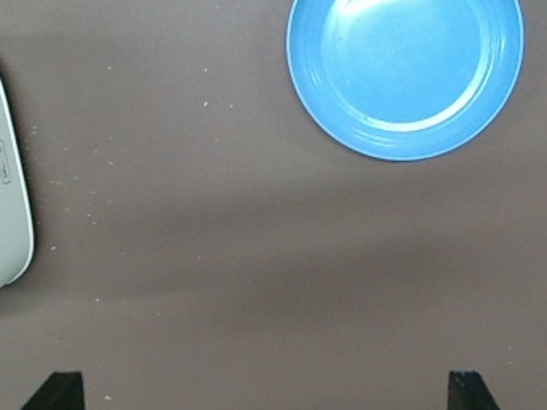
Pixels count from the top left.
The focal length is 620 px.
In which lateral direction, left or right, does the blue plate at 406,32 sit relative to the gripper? right
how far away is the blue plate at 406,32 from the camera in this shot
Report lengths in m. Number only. 0.529
